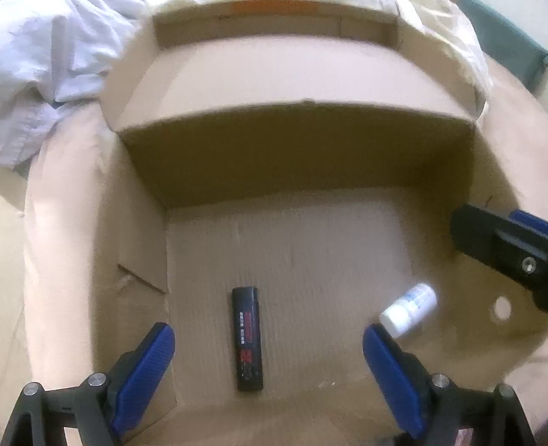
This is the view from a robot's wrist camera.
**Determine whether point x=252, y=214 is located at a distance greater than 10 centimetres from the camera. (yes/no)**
Yes

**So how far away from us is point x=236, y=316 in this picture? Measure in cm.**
About 18.0 centimetres.

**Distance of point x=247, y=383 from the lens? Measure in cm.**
I'd estimate 15.9 centimetres.

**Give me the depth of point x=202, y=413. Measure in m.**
Maybe 0.139 metres.

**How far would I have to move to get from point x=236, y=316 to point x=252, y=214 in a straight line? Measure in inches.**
approx 3.5 inches

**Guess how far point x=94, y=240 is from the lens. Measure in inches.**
I'd estimate 4.1 inches.

